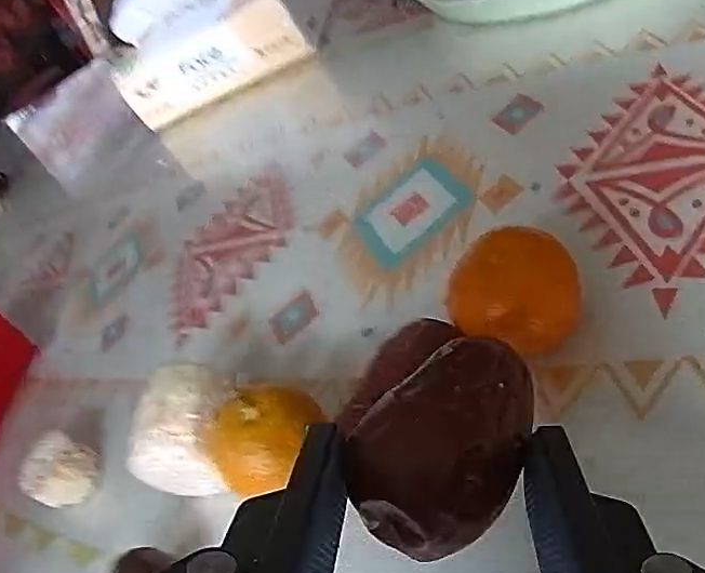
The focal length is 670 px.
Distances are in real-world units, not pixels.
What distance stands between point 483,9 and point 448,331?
210 millimetres

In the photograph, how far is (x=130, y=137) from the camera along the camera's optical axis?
1.600 feet

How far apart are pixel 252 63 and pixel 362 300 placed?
0.767 feet

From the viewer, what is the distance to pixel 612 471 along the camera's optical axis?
13.8 cm

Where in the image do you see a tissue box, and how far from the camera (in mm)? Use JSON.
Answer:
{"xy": [213, 43], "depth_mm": 388}

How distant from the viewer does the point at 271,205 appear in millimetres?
295

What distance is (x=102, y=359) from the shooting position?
0.958 ft

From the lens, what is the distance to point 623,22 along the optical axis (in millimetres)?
248

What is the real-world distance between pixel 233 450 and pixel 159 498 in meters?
0.065

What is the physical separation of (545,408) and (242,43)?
31.1 cm

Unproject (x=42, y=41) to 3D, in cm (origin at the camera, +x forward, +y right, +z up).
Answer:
(339.8, -184.6, 139.8)

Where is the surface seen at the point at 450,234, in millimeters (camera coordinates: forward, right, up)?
(220, 33, 17)

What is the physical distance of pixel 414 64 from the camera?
0.317m

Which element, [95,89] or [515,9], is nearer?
[515,9]

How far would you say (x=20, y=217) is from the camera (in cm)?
53.3

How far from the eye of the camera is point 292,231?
0.273 metres

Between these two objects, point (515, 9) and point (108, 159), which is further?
point (108, 159)

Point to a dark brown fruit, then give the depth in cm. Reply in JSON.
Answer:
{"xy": [440, 454], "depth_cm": 11.0}

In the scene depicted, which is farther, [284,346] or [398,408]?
[284,346]
